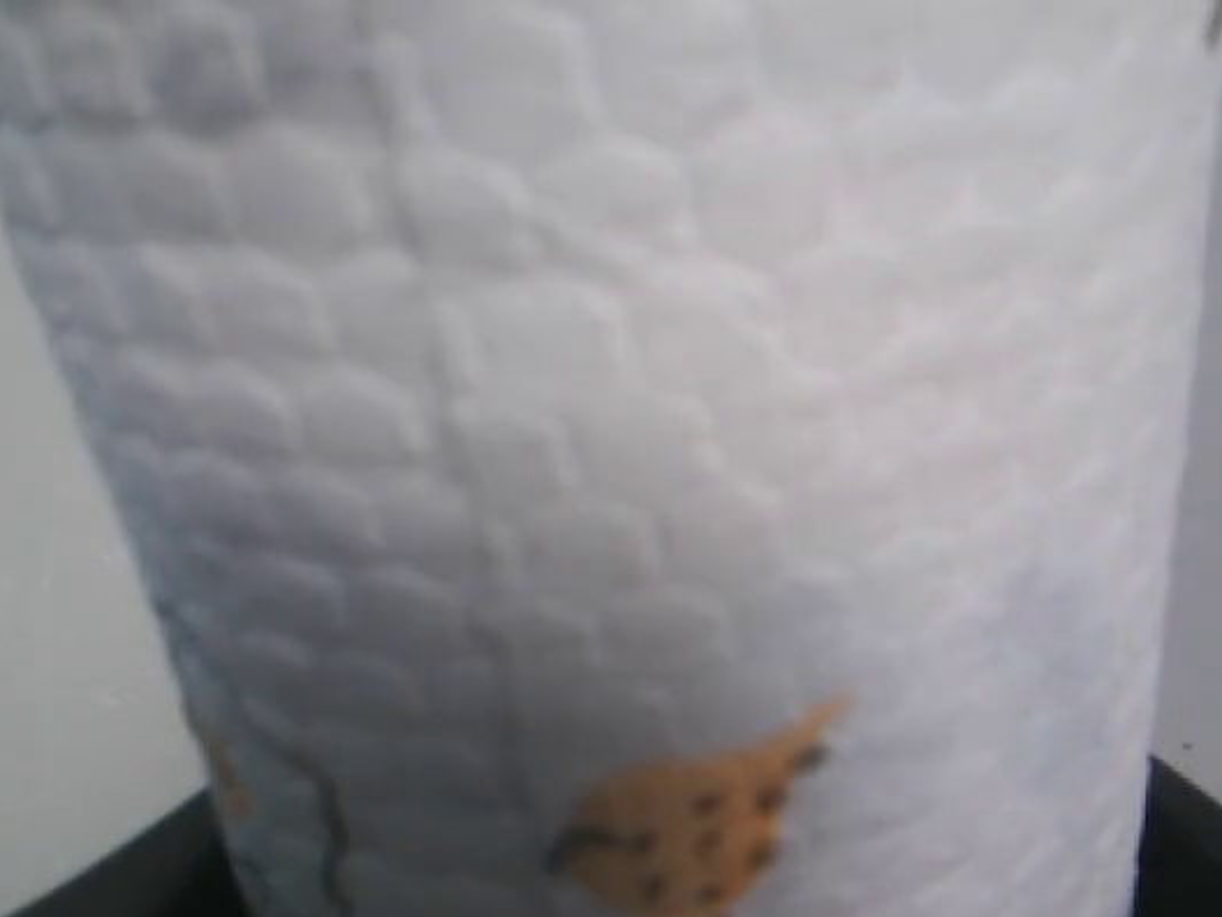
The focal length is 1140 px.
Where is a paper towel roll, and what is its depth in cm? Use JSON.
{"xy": [623, 406], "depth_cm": 5.2}
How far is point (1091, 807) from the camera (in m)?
0.08
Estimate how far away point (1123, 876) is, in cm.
9.0
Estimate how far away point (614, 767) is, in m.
0.06
